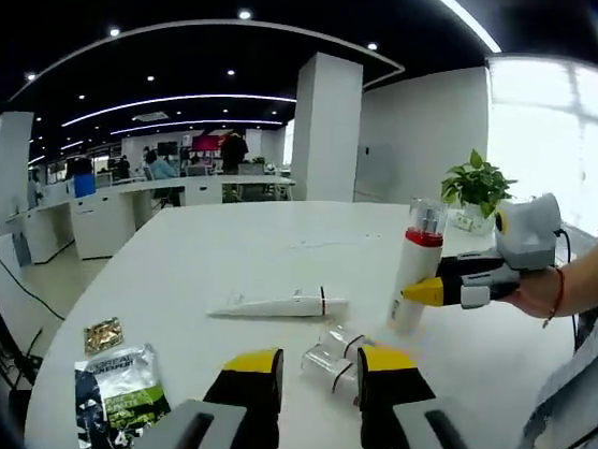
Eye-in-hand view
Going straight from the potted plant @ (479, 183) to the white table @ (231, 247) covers 38.9 inches.
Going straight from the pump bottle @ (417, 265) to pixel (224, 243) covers 16.7 inches.
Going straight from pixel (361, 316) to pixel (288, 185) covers 104.7 inches.
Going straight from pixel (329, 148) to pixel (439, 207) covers 108.4 inches.
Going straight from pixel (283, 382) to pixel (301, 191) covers 113.2 inches.
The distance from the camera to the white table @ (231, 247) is 19.5 inches.
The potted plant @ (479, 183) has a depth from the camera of 29.2 inches.
